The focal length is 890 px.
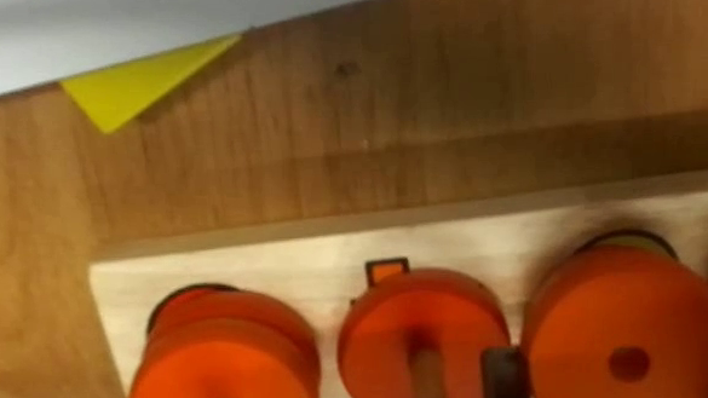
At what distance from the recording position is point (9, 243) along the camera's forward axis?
0.649ft

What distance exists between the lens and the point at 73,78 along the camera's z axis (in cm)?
16.6

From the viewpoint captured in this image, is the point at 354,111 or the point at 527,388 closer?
the point at 527,388

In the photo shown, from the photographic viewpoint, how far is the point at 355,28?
180 mm

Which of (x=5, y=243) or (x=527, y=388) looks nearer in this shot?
(x=527, y=388)

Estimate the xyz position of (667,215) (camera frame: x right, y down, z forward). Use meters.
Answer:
(0.065, 0.003, 0.178)

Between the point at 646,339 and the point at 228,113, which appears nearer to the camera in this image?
the point at 646,339

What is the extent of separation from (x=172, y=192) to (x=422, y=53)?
6.0cm

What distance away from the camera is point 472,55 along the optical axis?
181 millimetres

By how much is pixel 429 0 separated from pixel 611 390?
83 mm

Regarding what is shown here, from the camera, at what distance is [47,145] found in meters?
0.189

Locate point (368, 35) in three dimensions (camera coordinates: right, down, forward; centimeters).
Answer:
(0.3, -3.2, 18.0)

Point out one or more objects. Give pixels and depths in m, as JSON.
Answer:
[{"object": "round orange token", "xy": [622, 315], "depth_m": 0.151}, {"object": "orange disc", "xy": [380, 352], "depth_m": 0.181}, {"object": "peg", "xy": [429, 388], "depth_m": 0.169}, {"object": "wooden holder", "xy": [495, 243], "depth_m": 0.181}]

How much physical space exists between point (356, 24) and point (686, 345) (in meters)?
0.088

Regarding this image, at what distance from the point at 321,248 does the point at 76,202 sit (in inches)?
2.07

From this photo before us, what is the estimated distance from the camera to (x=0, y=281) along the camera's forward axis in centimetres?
20.1

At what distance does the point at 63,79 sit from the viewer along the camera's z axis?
6.45 inches

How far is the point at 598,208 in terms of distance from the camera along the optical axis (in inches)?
7.01
